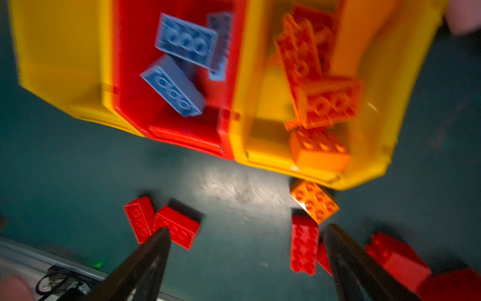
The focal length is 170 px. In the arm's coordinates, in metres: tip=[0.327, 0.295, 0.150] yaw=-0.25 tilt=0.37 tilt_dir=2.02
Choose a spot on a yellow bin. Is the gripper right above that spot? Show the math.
Yellow bin: at (393, 59)
Where the gripper would land: (260, 170)
Gap right in the picture: about 0.100 m
Gap up in the picture: about 0.099 m
Picture right, in the arm's axes = (cos(yaw), sin(yaw)) = (cos(-0.25), sin(-0.25)) = (0.969, -0.247)
Picture up, in the arm's axes = (-sin(yaw), cos(yaw)) = (0.247, 0.969)
Move = gap right * picture right + gap up * picture up = 0.100 * (0.969, -0.247) + 0.099 * (0.247, 0.969) = (0.121, 0.071) m
Target = tip + move = (0.327, 0.295) + (0.121, 0.071) = (0.448, 0.366) m
Length of the move = sqrt(0.121^2 + 0.071^2) = 0.140 m
Lined up (within 0.02 m)? 0.140 >= 0.02, so no
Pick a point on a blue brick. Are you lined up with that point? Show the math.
Blue brick: at (164, 75)
Where the gripper would land: (260, 170)
Gap right in the picture: about -0.095 m
Gap up in the picture: about 0.096 m
Picture right, in the arm's axes = (cos(yaw), sin(yaw)) = (cos(-0.25), sin(-0.25)) = (0.969, -0.247)
Picture up, in the arm's axes = (-sin(yaw), cos(yaw)) = (0.247, 0.969)
Move = gap right * picture right + gap up * picture up = -0.095 * (0.969, -0.247) + 0.096 * (0.247, 0.969) = (-0.068, 0.116) m
Target = tip + move = (0.327, 0.295) + (-0.068, 0.116) = (0.259, 0.411) m
Length of the move = sqrt((-0.068)^2 + 0.116^2) = 0.134 m
Lined up (within 0.02 m)? 0.134 >= 0.02, so no
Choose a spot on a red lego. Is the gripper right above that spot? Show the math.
Red lego: at (184, 227)
Where the gripper would land: (260, 170)
Gap right in the picture: about -0.111 m
Gap up in the picture: about -0.096 m
Picture right, in the arm's axes = (cos(yaw), sin(yaw)) = (cos(-0.25), sin(-0.25)) = (0.969, -0.247)
Picture up, in the arm's axes = (-sin(yaw), cos(yaw)) = (0.247, 0.969)
Move = gap right * picture right + gap up * picture up = -0.111 * (0.969, -0.247) + (-0.096) * (0.247, 0.969) = (-0.131, -0.066) m
Target = tip + move = (0.327, 0.295) + (-0.131, -0.066) = (0.196, 0.229) m
Length of the move = sqrt((-0.131)^2 + (-0.066)^2) = 0.147 m
Lined up (within 0.02 m)? 0.147 >= 0.02, so no
